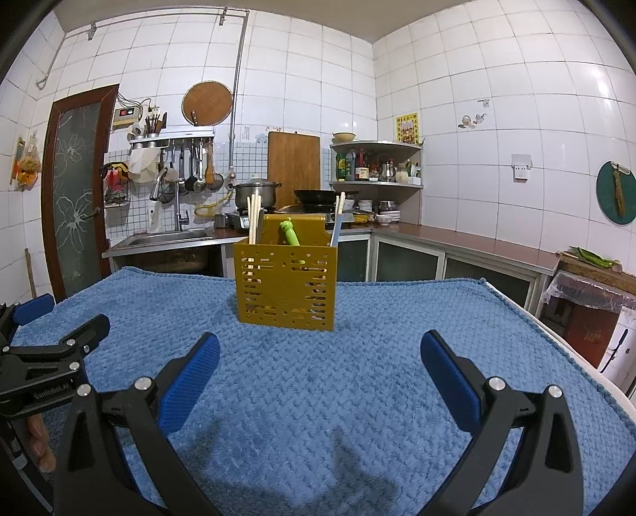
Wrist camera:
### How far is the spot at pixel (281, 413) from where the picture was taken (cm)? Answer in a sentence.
From the lens, the spot at pixel (281, 413) is about 20.1 centimeters away.

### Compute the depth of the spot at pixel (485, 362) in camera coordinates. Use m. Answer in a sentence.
From where the picture was taken, the spot at pixel (485, 362) is about 0.254 meters away.

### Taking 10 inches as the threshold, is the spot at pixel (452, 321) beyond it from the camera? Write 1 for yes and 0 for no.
1

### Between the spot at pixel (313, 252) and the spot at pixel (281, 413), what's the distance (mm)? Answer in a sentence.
As the crow flies, the spot at pixel (313, 252) to the spot at pixel (281, 413) is 209 millimeters.

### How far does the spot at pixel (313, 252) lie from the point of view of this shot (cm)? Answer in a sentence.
The range from the camera to the spot at pixel (313, 252) is 33.4 centimeters.

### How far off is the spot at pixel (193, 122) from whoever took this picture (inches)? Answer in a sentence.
The spot at pixel (193, 122) lies at roughly 51.5 inches from the camera.

